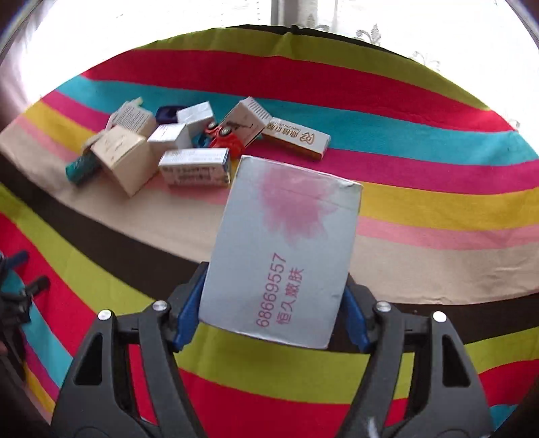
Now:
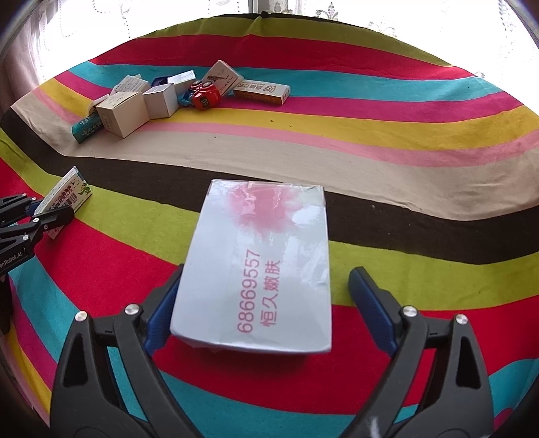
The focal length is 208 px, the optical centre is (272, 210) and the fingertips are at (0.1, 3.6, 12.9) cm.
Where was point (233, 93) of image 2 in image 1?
[261, 136]
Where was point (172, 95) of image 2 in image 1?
[186, 142]
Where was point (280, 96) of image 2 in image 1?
[321, 151]
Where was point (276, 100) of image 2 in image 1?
[315, 155]
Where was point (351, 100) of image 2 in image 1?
[396, 160]
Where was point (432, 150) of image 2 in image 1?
[470, 230]
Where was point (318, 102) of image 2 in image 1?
[360, 160]
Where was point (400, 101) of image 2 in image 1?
[445, 163]
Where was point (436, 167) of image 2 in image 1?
[470, 250]
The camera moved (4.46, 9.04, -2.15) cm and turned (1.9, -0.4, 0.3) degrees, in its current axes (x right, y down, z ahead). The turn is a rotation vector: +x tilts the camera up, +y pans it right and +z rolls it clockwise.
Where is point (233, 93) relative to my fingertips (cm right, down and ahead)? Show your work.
Match in image 1: (261, 136)
Lens distortion: too large to triangulate
Depth ≈ 26.3 cm
Right of the camera ≈ -5.7 cm
Down from the camera ≈ -16.9 cm
From the fingertips = (right, down, depth) - fingertips = (-5.7, -16.9, 26.3) - (0.1, 3.6, 12.9) = (-5.8, -20.5, 13.4) cm
If I closed now, would that point be between the fingertips? no
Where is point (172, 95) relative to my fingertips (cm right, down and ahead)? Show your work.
Match in image 1: (186, 142)
Lens distortion: too large to triangulate
Depth ≈ 23.2 cm
Right of the camera ≈ -13.9 cm
Down from the camera ≈ -16.0 cm
From the fingertips = (right, down, depth) - fingertips = (-13.9, -16.0, 23.2) - (0.1, 3.6, 12.9) = (-14.0, -19.6, 10.3) cm
If I closed now, would that point be between the fingertips? no
